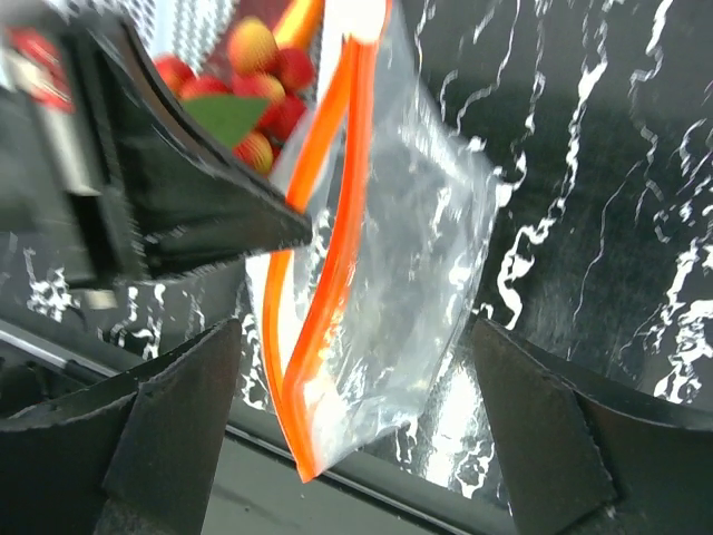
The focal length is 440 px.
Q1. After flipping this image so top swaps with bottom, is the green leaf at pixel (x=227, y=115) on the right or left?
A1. left

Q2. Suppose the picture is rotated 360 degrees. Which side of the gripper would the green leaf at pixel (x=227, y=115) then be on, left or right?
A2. left

